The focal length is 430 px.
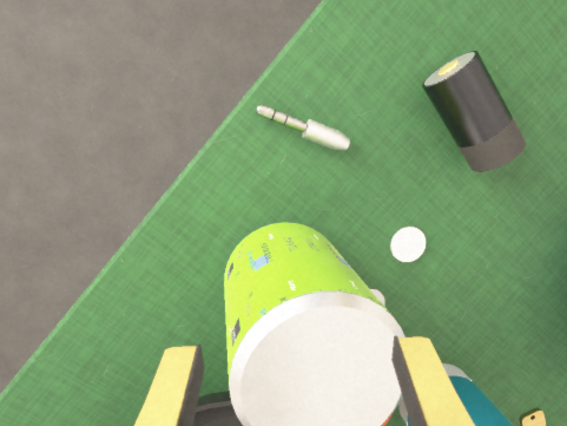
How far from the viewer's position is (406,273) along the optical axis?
28.3 cm

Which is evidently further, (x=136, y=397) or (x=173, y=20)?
(x=173, y=20)

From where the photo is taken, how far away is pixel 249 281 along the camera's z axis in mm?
196

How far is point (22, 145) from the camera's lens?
0.88 meters

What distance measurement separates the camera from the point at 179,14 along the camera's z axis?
0.86 metres

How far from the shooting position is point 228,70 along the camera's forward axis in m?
0.90

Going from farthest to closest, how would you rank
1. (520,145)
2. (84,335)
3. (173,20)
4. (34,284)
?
(34,284)
(173,20)
(84,335)
(520,145)

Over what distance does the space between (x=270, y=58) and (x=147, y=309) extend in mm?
754

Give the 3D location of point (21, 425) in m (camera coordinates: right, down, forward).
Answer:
(-0.164, 0.133, 0.267)

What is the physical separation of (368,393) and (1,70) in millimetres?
951

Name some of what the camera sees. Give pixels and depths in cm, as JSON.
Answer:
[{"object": "plug", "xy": [307, 129], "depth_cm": 24.2}, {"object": "battery", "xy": [474, 112], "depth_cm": 23.1}, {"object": "key", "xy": [533, 424], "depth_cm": 32.8}, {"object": "coin", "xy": [408, 244], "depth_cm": 27.6}, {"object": "can", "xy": [305, 341], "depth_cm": 15.9}]

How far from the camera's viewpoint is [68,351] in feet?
0.85

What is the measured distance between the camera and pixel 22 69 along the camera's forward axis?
843 mm

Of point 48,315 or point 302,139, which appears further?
point 48,315

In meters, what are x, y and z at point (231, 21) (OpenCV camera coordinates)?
(-0.106, -0.391, 0.879)

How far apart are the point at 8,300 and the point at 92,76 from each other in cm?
52.2

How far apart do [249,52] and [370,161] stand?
2.350ft

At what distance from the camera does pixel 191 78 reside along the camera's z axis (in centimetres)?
89.3
